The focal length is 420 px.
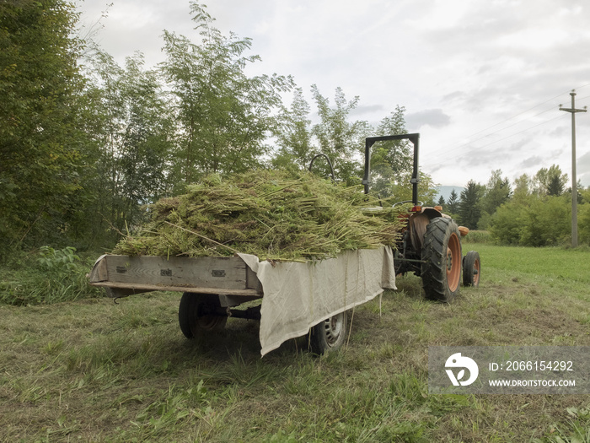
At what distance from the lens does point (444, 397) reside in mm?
2594

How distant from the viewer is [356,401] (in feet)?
8.34

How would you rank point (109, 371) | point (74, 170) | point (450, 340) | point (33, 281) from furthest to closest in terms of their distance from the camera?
1. point (74, 170)
2. point (33, 281)
3. point (450, 340)
4. point (109, 371)

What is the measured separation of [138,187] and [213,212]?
23.1 feet

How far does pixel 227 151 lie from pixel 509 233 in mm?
28615

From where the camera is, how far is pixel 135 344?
145 inches

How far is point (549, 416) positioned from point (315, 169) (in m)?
9.96

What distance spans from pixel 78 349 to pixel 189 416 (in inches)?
68.4

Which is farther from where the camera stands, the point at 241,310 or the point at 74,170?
the point at 74,170

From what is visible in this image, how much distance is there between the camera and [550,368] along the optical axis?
3.11 m

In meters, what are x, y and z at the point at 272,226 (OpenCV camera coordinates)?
(-0.17, 0.04, 3.18)

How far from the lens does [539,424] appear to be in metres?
2.36

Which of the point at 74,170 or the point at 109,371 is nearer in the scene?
the point at 109,371

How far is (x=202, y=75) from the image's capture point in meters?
8.44

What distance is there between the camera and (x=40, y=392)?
8.98ft

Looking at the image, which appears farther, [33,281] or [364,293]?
[33,281]

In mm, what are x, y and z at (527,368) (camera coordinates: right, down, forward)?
(1727, 1091, 3100)

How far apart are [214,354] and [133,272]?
3.29ft

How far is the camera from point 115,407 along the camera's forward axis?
8.46ft

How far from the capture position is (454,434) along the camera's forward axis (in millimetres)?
2273

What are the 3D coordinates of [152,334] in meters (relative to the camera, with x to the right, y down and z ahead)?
(-1.40, 1.10, 4.07)

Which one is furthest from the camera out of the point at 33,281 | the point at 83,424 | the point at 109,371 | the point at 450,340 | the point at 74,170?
the point at 74,170

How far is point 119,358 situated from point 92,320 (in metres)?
1.59
